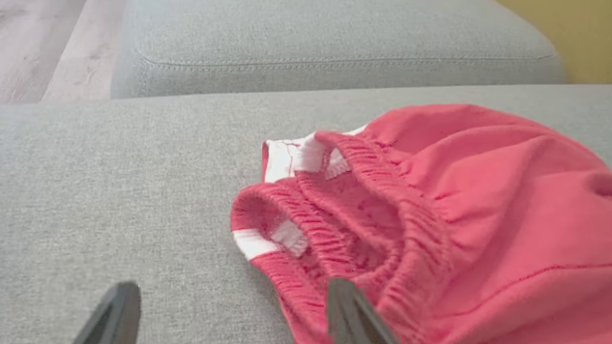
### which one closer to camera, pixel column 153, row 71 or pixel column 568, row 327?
Pixel column 568, row 327, it seems.

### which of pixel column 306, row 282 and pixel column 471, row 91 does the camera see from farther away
Pixel column 471, row 91, it's more distant.

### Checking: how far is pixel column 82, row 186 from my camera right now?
Pixel column 82, row 186 sits about 9.6 inches away.

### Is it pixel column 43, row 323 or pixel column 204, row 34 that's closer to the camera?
Should be pixel column 43, row 323.

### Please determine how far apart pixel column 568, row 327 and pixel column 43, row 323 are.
Close to 7.1 inches.

